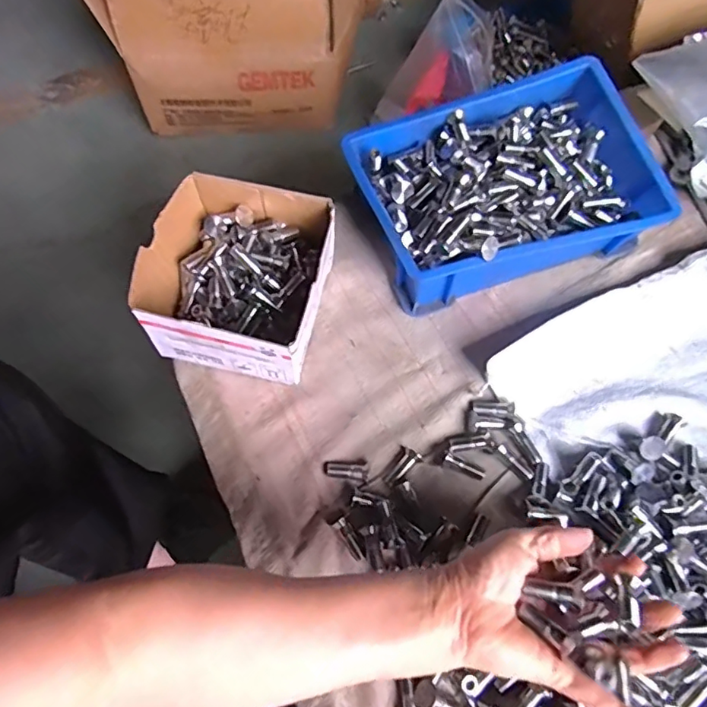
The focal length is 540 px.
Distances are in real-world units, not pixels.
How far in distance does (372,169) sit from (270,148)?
605mm

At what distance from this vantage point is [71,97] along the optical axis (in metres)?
1.099

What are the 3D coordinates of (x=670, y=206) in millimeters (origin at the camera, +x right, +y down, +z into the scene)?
(276, -128, 470)

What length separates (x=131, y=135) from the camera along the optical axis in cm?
102.8

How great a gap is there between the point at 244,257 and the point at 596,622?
14.76 inches

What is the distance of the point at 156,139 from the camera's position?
3.377 ft

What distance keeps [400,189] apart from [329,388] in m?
0.192

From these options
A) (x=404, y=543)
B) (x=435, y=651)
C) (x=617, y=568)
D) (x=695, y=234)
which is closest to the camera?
(x=435, y=651)

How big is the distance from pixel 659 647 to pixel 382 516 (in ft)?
0.630

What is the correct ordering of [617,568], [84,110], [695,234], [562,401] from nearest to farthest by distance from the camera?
1. [617,568]
2. [562,401]
3. [695,234]
4. [84,110]

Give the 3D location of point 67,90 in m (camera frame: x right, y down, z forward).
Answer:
(-0.586, -0.538, 1.108)

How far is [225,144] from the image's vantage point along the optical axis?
1.035 metres

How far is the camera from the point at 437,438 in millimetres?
461

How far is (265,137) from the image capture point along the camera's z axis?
3.371 ft

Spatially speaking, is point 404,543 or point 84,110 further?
point 84,110

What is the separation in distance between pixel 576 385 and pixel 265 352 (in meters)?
0.278

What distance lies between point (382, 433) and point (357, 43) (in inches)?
37.64

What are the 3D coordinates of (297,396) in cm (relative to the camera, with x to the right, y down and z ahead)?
(-4.9, 3.8, 47.4)

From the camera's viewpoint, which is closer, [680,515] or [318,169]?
[680,515]

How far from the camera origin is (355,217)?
0.554m

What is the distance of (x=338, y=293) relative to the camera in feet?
1.716

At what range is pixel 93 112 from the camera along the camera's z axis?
1.067 m

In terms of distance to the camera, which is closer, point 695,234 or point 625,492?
point 625,492
